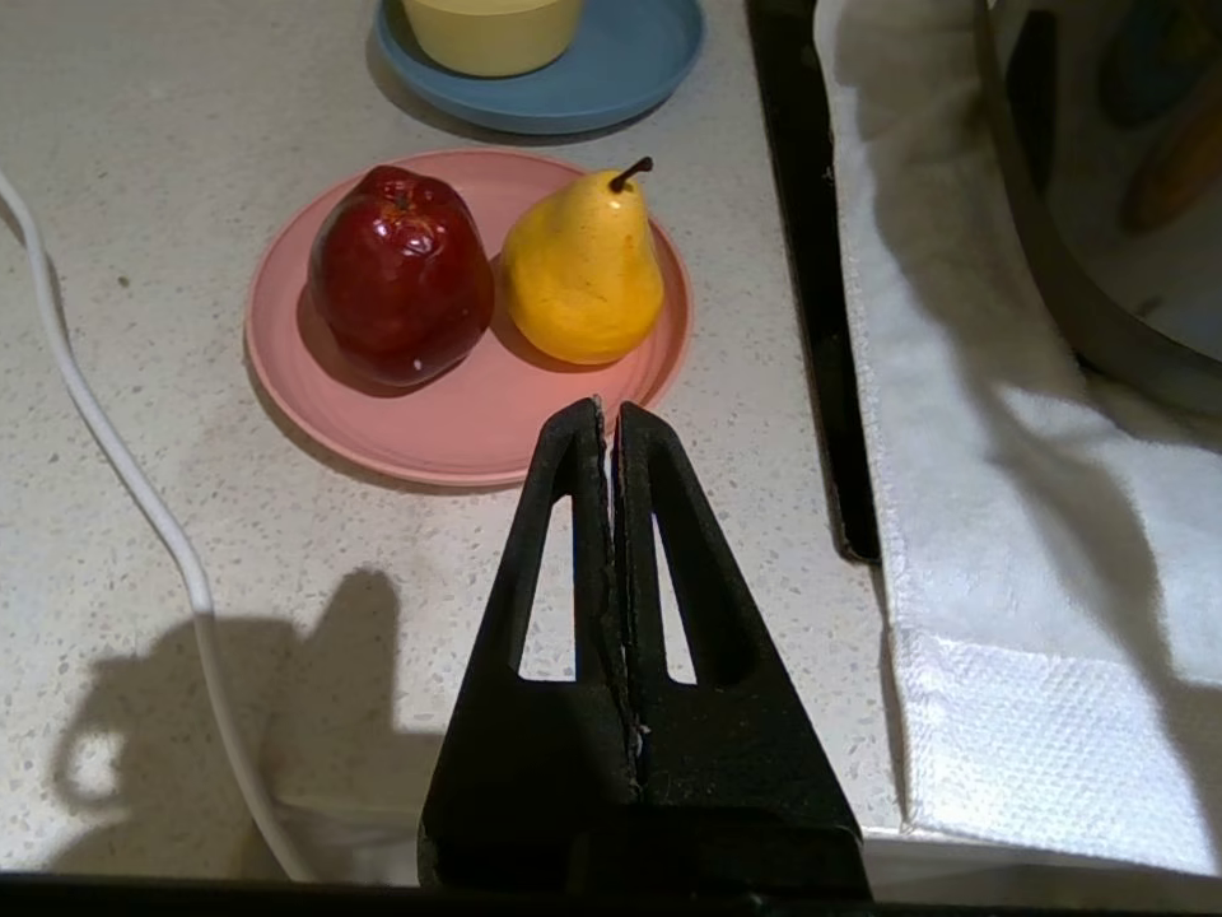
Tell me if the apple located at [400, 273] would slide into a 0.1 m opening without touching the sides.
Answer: Yep.
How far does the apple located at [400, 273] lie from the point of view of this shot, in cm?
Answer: 31.4
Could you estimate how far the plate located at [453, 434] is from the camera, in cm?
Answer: 35.8
